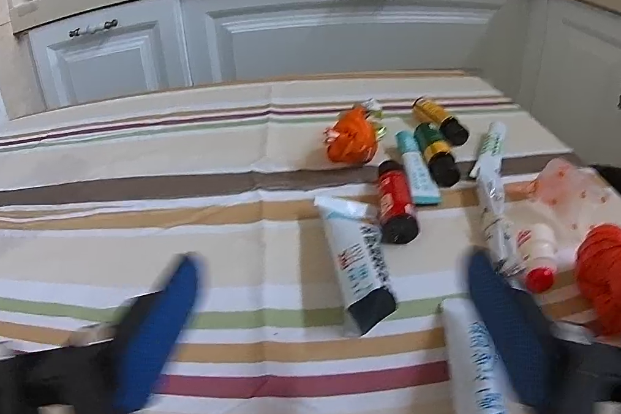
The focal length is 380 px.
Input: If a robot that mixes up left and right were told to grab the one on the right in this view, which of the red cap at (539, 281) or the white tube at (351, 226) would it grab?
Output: the white tube
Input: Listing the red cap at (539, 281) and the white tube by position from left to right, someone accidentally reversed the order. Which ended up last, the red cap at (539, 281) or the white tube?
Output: the white tube
